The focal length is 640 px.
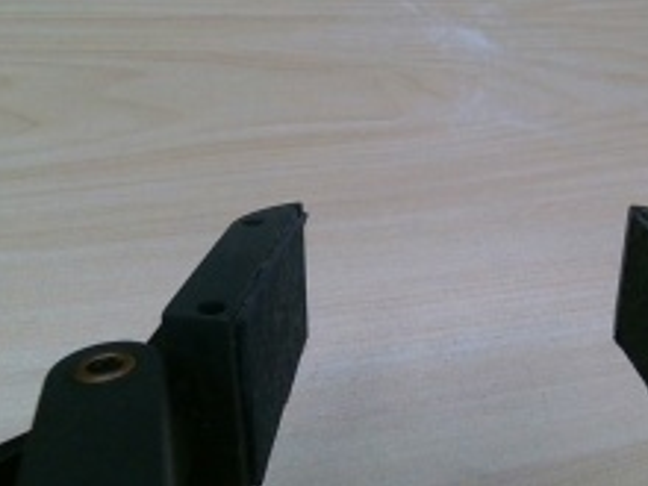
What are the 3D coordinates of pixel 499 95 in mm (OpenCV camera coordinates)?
(66, -55, 233)

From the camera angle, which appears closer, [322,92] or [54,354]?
[54,354]

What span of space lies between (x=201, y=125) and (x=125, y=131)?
2.3cm

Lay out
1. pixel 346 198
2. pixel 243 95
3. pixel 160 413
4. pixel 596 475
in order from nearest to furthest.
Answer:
pixel 160 413 → pixel 596 475 → pixel 346 198 → pixel 243 95

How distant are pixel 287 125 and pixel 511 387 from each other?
0.369 feet

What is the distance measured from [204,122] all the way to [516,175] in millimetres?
104

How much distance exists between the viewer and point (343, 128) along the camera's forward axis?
0.219 m

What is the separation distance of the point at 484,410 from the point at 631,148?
12.2 cm

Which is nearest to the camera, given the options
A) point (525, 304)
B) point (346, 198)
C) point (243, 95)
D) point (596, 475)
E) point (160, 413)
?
point (160, 413)

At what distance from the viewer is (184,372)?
0.081 meters

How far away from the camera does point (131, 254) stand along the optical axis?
0.185 metres

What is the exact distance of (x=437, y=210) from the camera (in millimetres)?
199

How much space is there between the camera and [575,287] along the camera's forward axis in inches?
7.22

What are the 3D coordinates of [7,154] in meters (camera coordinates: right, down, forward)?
(-0.092, -0.026, 0.205)

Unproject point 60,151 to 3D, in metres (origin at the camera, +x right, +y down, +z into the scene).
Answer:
(-0.078, -0.027, 0.207)

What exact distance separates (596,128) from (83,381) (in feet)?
0.674

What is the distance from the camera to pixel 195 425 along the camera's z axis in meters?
0.083

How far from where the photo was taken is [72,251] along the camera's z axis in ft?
0.609

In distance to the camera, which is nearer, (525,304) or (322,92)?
(525,304)

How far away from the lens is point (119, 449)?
64 mm

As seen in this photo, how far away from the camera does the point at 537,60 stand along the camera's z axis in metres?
0.247

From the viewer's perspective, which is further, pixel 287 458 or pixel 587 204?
pixel 587 204

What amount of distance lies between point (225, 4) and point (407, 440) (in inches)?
7.17
